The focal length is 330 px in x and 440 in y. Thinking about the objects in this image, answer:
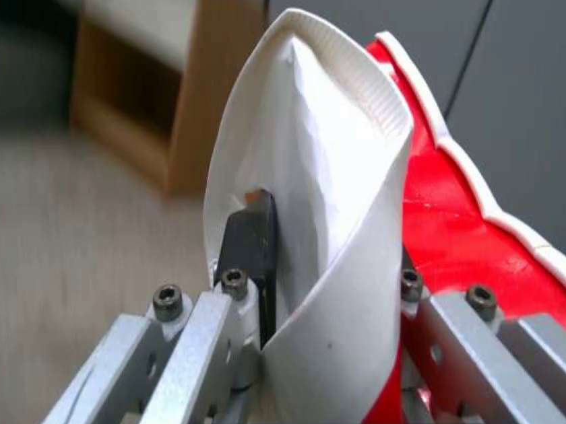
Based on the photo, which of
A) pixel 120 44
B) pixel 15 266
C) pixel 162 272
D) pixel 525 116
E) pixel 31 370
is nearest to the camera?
pixel 31 370

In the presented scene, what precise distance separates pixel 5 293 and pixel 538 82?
1.11 metres

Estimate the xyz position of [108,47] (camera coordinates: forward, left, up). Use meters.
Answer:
(1.007, 0.554, 0.392)

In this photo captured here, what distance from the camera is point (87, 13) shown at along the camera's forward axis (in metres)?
0.90

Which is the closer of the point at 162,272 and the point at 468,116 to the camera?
the point at 162,272

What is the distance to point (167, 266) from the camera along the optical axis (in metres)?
0.66

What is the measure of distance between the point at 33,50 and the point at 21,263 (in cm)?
55.1

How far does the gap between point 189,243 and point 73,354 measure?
0.35m

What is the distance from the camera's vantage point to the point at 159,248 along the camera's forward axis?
0.70m

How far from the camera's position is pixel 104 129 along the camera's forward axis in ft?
3.25

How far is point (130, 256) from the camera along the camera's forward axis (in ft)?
2.08

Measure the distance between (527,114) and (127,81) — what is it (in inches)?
47.15

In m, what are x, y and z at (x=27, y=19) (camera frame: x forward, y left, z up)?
(0.796, 0.648, 0.366)

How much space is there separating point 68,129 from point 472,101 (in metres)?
1.13

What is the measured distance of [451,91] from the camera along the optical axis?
86.5 cm

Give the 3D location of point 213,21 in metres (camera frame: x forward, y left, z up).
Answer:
(0.790, 0.172, 0.350)

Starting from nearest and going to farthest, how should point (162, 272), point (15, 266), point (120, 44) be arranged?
point (15, 266), point (162, 272), point (120, 44)

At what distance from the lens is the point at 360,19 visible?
3.050 feet

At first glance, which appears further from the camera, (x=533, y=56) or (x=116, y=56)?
(x=116, y=56)

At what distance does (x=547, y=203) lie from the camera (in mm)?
816

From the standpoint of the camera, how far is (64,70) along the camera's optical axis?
0.93 metres

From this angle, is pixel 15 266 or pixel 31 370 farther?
pixel 15 266

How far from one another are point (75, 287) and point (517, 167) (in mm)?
998
